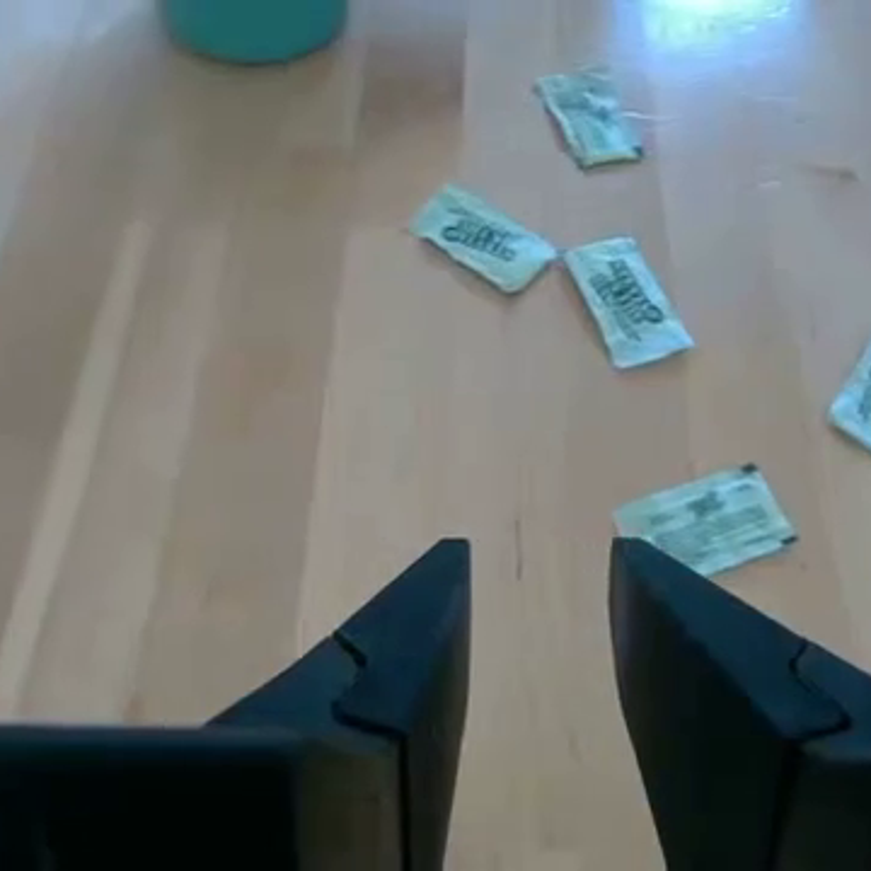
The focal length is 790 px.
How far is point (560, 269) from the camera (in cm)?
33.3
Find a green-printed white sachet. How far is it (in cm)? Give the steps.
Pixel: (504, 252)
Edge pixels: (428, 203), (538, 274)
Size in pixels = sqrt((538 - 428)^2 + (274 - 203)^2) = 131 px
Real size ≈ 6.0 cm
Distance from the camera = focal length * real size / size in pixels = 790 * 6.0 / 131 = 36.2 cm
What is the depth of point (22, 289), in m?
0.31
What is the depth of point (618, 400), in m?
0.30
